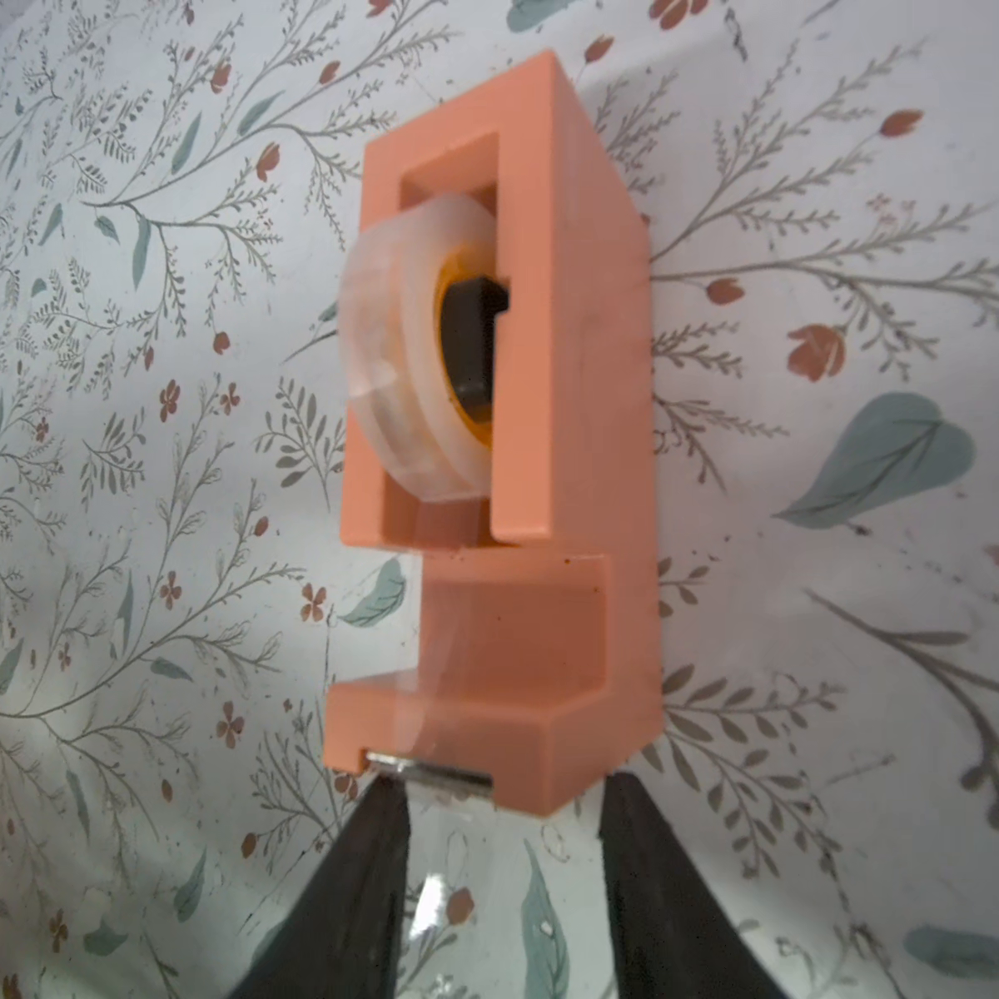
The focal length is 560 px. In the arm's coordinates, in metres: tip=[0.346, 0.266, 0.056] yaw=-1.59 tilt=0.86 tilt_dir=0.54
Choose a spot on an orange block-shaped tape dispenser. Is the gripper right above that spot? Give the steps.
Orange block-shaped tape dispenser: pixel (569, 346)
Where the gripper would land: (601, 764)
Gap right in the image ≈ 0.019 m, ignoring height (the point only appears left of the landing spot because of the viewpoint)
Gap up in the image ≈ 0.069 m
Image right, in the arm's axes = (cos(yaw), sin(yaw)) = (cos(-1.59), sin(-1.59)) = (-0.019, -1.000)
Image up, in the arm's axes = (-sin(yaw), cos(yaw)) = (1.000, -0.019)
Move = gap right · image right + gap up · image up = 0.019 · (-0.019, -1.000) + 0.069 · (1.000, -0.019) = (0.069, -0.020) m
Target = tip + move = (0.346, 0.266) + (0.069, -0.020) = (0.415, 0.246) m
Distance to move = √(0.069² + (-0.020)²) = 0.072 m
Lined up (within 0.02 m)? 0.072 ≥ 0.02, so no
